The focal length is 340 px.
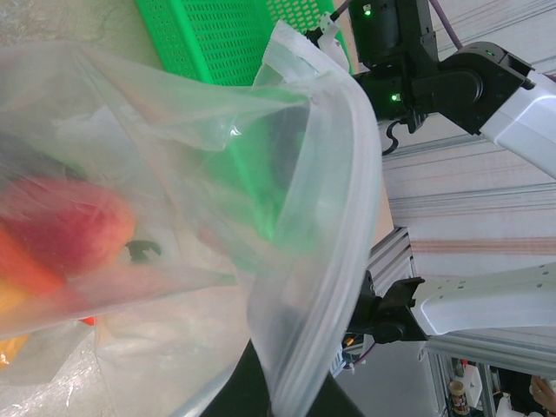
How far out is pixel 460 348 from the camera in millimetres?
766

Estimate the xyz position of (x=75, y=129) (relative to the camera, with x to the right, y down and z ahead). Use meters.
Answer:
(-0.185, -0.071, 0.312)

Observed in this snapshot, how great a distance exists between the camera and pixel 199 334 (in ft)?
1.25

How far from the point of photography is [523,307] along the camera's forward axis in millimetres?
390

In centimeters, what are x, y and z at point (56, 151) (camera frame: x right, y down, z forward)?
(-19.5, -4.9, 29.9)

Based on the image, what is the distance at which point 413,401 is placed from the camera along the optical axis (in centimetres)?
75.5

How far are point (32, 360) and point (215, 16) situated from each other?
416mm

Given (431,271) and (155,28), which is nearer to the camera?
(155,28)

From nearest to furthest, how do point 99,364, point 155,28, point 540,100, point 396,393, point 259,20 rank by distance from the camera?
point 540,100 < point 99,364 < point 155,28 < point 259,20 < point 396,393

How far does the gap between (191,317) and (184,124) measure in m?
0.21

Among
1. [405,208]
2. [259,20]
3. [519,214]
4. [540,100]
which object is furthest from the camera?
[405,208]

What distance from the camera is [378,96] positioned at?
0.34 meters

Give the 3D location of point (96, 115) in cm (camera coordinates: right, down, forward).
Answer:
(-17.1, -8.8, 32.4)

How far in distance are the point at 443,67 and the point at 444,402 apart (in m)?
0.92

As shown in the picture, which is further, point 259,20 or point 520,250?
point 520,250

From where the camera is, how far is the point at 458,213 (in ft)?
2.34

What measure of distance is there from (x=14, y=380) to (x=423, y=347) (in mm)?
816

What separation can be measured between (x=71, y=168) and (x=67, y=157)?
1.1 cm

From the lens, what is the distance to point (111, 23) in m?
0.34

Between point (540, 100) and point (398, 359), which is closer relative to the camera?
point (540, 100)

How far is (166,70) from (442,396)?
1.00m

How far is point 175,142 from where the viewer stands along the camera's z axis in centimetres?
34.0

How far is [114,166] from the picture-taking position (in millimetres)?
328
